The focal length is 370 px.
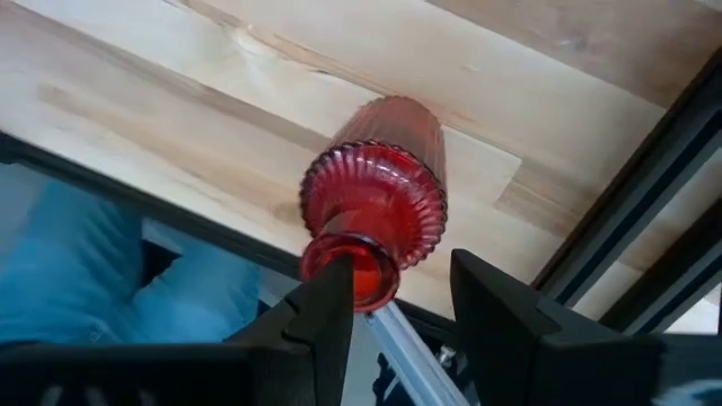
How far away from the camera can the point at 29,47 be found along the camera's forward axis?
0.23 meters

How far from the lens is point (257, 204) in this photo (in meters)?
0.26

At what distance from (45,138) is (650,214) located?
0.39 meters

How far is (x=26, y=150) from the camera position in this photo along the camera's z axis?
10.56 inches

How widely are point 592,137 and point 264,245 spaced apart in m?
0.22

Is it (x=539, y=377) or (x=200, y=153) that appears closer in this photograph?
(x=539, y=377)

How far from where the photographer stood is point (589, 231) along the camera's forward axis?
0.22 m

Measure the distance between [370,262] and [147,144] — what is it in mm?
213

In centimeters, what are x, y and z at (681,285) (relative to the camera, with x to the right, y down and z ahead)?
(18.2, 4.7, 21.1)

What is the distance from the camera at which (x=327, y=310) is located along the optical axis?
0.07 meters

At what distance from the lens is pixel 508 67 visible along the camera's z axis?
19.3cm

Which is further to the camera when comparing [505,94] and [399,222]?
[505,94]

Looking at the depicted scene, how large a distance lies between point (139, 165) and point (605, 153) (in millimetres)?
300

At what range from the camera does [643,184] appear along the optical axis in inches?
7.58

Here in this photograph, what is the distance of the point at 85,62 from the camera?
9.05 inches

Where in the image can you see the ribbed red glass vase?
[378, 203]

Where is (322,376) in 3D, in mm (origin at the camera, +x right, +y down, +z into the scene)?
(-8, 31, 66)

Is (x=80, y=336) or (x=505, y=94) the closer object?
(x=505, y=94)
